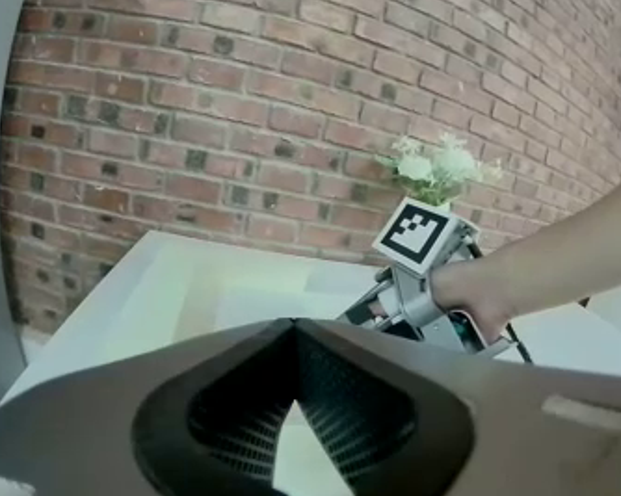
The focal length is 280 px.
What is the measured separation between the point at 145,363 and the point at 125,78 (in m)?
0.593

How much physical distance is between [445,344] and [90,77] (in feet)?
2.356

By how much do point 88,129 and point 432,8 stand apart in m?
0.825

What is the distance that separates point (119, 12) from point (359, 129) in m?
0.569

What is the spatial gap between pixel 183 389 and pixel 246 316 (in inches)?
13.96

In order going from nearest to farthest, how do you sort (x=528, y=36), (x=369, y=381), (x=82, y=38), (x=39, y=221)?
(x=369, y=381) → (x=82, y=38) → (x=39, y=221) → (x=528, y=36)

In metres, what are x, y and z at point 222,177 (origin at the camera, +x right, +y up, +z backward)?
(-0.184, 0.143, -0.551)

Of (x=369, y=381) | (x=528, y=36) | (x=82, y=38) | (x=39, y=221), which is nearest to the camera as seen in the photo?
(x=369, y=381)

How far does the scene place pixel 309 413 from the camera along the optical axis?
113 mm

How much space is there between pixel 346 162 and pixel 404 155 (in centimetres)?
12.7

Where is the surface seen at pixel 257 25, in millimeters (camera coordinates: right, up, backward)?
(-104, 433, -435)

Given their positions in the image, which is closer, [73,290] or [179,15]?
[179,15]

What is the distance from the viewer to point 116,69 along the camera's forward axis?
412 mm

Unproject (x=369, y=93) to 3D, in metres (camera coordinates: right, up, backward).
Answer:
(0.131, 0.329, -0.540)

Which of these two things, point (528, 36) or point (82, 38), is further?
point (528, 36)

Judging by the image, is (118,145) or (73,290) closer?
(118,145)

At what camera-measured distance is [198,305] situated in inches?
15.75

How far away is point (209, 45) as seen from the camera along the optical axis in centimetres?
43.4

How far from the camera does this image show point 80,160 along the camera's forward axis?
46.9cm

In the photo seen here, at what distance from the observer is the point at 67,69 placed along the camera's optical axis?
15.11 inches

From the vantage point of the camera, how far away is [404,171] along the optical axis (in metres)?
0.503

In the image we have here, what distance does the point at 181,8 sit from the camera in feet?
1.274

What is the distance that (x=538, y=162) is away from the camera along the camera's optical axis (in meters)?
0.731
